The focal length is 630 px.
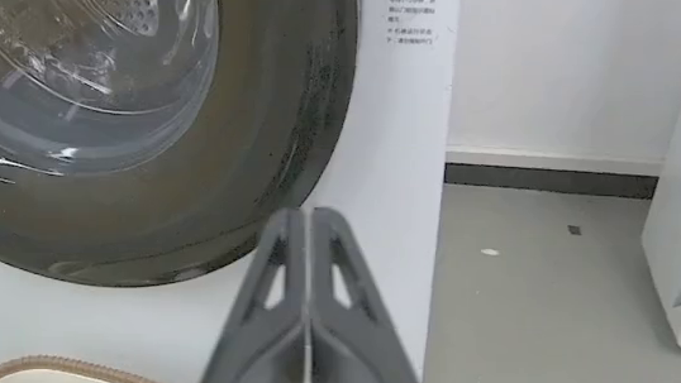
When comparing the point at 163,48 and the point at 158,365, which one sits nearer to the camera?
the point at 163,48

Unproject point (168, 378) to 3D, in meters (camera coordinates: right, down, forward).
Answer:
(-0.184, 0.201, 0.654)

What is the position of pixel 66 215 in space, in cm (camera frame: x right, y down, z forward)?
(-23.1, 2.0, 50.9)

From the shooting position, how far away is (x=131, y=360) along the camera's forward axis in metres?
0.650

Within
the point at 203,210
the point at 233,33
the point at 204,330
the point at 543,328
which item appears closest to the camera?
the point at 233,33

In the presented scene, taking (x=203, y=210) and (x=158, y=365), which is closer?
(x=203, y=210)

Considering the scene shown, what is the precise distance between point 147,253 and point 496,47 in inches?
24.53

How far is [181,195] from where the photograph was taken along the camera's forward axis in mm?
476

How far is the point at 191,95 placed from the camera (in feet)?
1.590

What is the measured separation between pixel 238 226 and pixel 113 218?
0.372 ft

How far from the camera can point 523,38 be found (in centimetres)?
90.6

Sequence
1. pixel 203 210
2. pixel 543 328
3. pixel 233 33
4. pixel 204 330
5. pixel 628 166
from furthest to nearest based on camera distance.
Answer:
pixel 628 166
pixel 543 328
pixel 204 330
pixel 203 210
pixel 233 33

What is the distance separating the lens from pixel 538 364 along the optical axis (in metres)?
0.755

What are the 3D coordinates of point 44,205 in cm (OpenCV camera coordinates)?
(-25.1, 1.2, 51.0)

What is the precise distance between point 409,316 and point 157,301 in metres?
0.240

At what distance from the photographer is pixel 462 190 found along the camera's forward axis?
41.77 inches

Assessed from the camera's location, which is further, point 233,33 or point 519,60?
point 519,60

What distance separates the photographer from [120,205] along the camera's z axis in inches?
19.52

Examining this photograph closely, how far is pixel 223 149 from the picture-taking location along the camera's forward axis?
0.447m

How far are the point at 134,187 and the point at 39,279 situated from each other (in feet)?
0.650

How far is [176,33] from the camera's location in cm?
47.9

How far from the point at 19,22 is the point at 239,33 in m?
0.230

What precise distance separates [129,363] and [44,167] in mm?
246
